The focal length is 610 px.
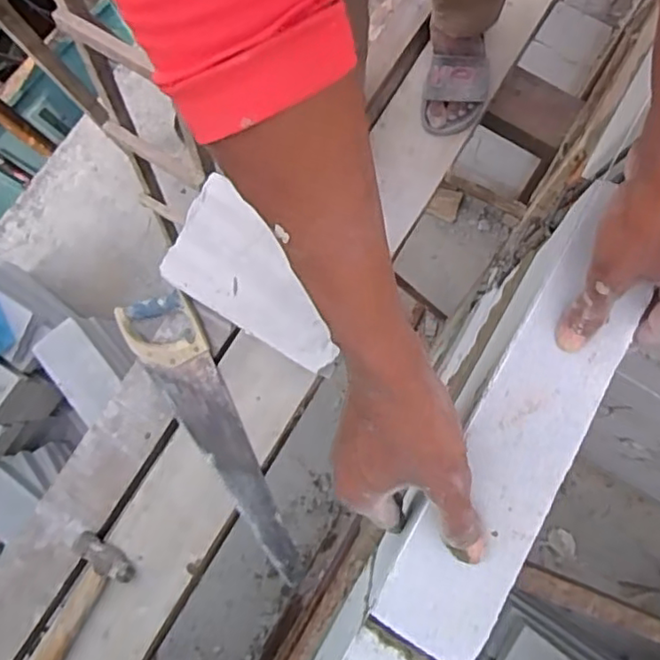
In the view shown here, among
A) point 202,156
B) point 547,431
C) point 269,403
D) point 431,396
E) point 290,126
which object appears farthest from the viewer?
point 202,156

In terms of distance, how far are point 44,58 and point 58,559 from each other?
6.519 feet

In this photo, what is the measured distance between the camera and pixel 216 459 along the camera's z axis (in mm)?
1089

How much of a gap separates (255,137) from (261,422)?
0.832 m

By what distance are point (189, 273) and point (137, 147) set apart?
1305 mm

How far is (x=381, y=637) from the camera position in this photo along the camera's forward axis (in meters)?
0.419

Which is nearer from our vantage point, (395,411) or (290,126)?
(290,126)

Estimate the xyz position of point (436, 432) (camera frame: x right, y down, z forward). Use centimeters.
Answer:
(6.4, 5.8, 36.8)

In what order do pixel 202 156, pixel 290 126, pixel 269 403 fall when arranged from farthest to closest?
pixel 202 156
pixel 269 403
pixel 290 126

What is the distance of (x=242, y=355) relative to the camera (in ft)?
3.610

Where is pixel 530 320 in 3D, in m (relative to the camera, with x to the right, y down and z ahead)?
(0.143, -0.008, 0.425)

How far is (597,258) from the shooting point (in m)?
0.371

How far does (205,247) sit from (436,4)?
55.6 centimetres

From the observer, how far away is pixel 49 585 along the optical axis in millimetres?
1133

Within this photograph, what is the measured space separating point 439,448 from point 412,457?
0.058ft

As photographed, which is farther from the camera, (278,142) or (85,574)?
(85,574)

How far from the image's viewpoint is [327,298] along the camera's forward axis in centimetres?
32.7

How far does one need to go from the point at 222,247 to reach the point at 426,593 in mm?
716

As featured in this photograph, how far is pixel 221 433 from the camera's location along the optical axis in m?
1.093

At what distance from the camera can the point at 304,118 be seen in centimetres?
27.9

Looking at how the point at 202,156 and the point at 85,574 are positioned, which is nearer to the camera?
the point at 85,574

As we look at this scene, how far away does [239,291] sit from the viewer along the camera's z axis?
101.5 cm

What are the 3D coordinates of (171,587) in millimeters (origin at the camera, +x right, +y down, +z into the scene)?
(-249, 406, 1093)
